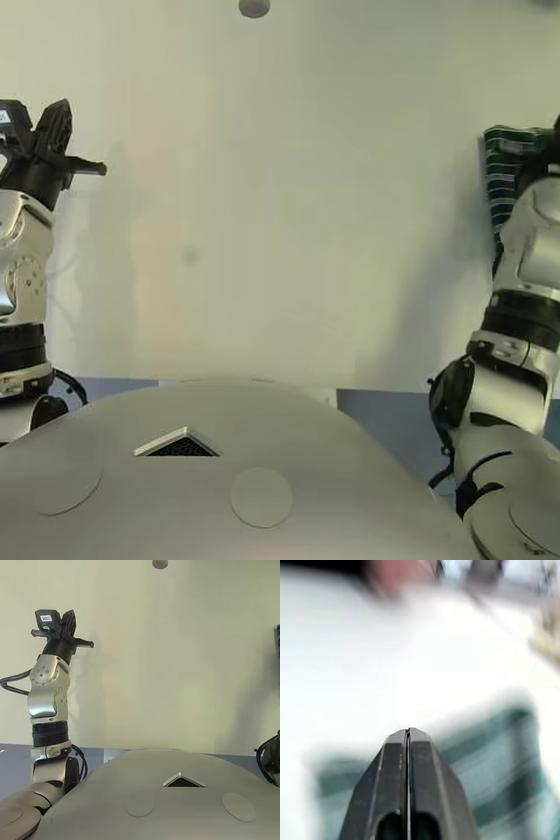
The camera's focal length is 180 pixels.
1. Give me the depth of point (463,801). Round it. Use a full sentence.
Looking through the camera, point (463,801) is about 0.06 m away.
2. How far away does point (426,759) sit from the point where this was shot? Round it. Use a full sentence.
The camera sees point (426,759) at a depth of 0.06 m.
3. What is the distance between point (386,753) and point (308,769), measured point to point? Round it. Use a full sentence.
The vector from point (386,753) to point (308,769) has a length of 0.08 m.
4. For point (308,769) and point (382,763), whose distance to the camera is larger? Use a full sentence.
Comparing point (382,763) and point (308,769), the more distant object is point (308,769).
5. Could you estimate how far point (424,752) is from the camera? Round it. Use a full sentence.
From the lens, point (424,752) is about 0.07 m away.
6. Find out if point (420,741) is farther than 0.2 m from the camera
Reply YES or NO.
NO
7. depth of point (386,753)
Round it. Use a full sentence.
From the viewpoint of this photo, point (386,753) is 0.07 m away.
